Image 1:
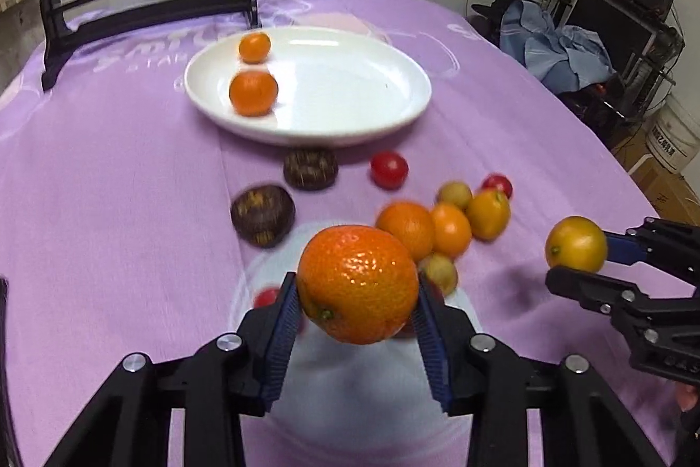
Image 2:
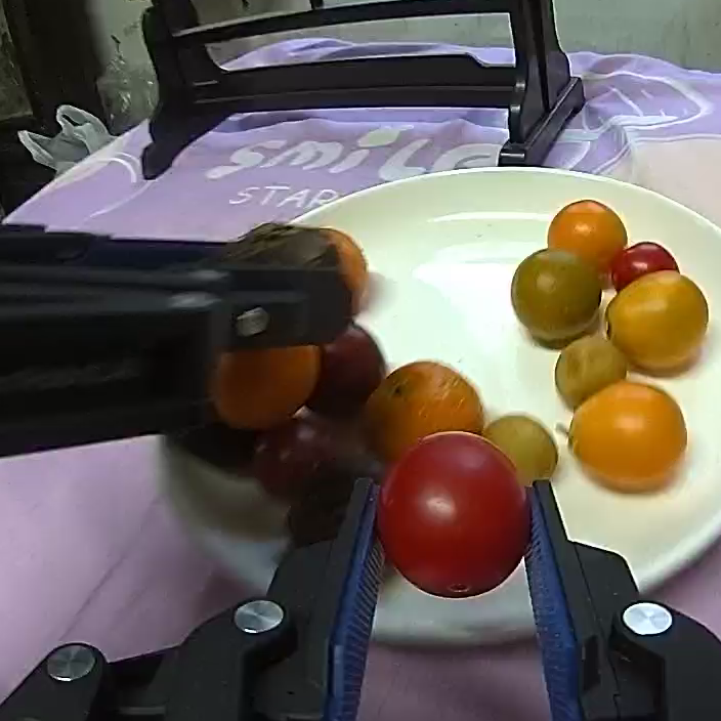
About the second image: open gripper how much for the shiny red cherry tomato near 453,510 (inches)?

About 1.1 inches

